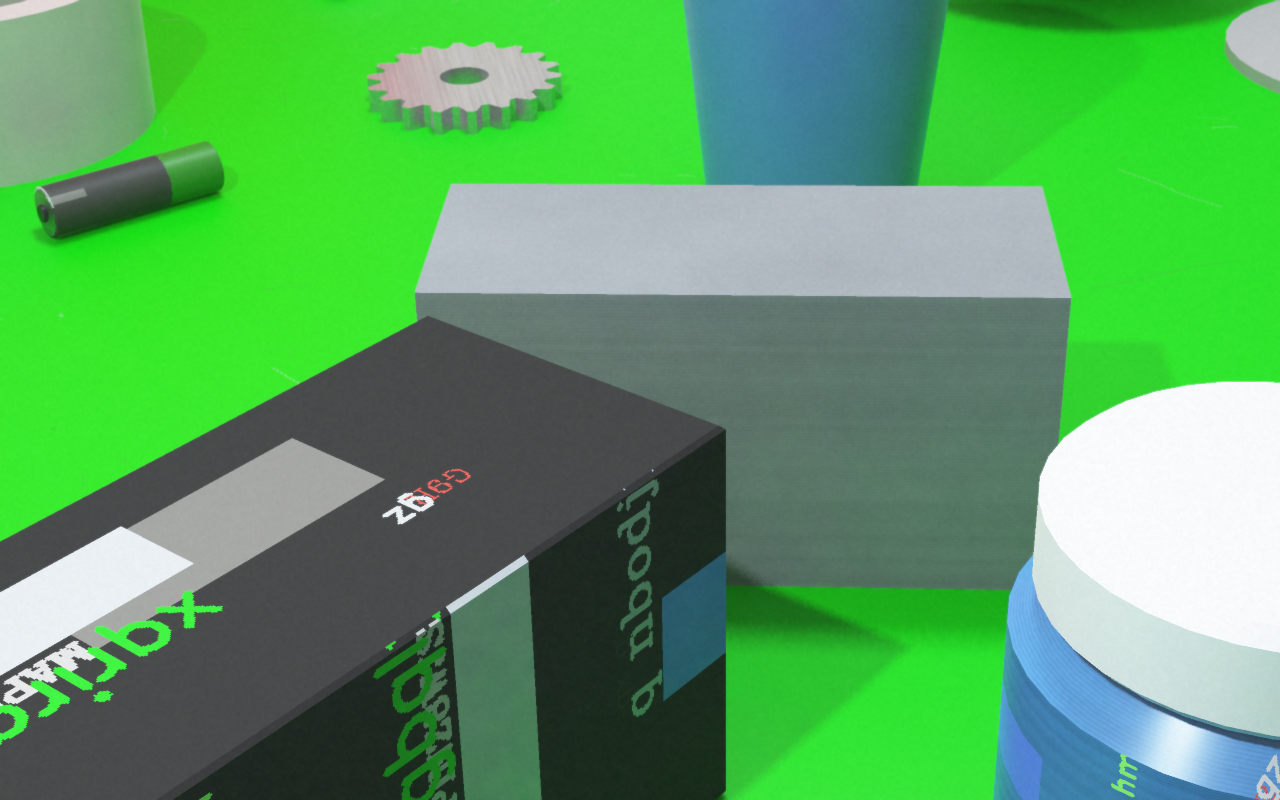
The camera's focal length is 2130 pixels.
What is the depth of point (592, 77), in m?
0.670
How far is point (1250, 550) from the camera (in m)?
0.240
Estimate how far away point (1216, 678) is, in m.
0.232
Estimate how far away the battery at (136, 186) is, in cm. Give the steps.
Real size: about 5.2 cm
Edge pixels: (37, 214), (221, 164)
Size in the image = sqrt((221 - 37)^2 + (214 - 164)^2) = 191 px
Depth = focal length * real size / size in the image = 2130 * 5.2 / 191 = 58.0 cm
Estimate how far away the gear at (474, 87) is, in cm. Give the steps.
Real size: about 5.8 cm
Edge pixels: (368, 91), (561, 85)
Size in the image = sqrt((561 - 368)^2 + (91 - 85)^2) = 193 px
Depth = focal length * real size / size in the image = 2130 * 5.8 / 193 = 64.0 cm
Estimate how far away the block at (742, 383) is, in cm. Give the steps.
Real size: about 8.1 cm
Edge pixels: (741, 585), (743, 185)
Size in the image = sqrt((743 - 741)^2 + (585 - 185)^2) = 400 px
Depth = focal length * real size / size in the image = 2130 * 8.1 / 400 = 43.1 cm
